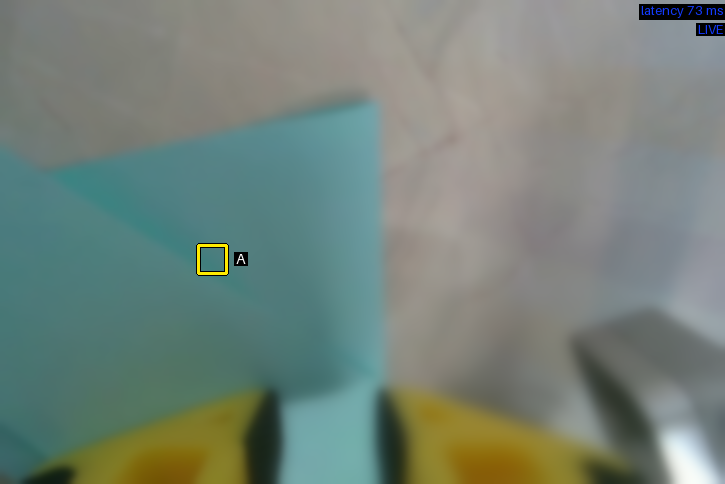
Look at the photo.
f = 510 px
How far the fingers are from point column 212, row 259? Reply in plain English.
The Euclidean distance from the gripper fingertips to point column 212, row 259 is 3.8 cm.
